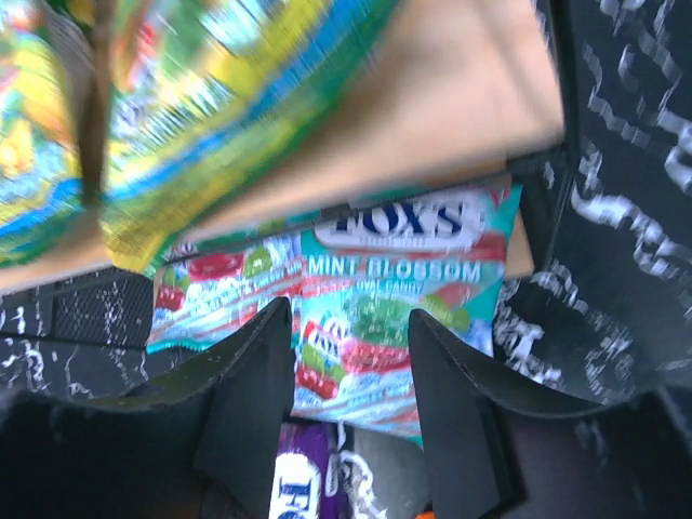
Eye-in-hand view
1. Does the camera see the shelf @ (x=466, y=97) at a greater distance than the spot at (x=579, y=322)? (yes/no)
no
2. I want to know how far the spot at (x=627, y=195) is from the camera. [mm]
about 254 mm
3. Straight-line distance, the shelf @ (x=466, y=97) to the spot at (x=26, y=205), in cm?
about 14.0 cm
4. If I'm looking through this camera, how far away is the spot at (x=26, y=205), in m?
about 0.133 m
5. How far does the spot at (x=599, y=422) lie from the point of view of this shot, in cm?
about 4.0 cm
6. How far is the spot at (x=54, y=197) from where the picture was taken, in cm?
about 12.9 cm
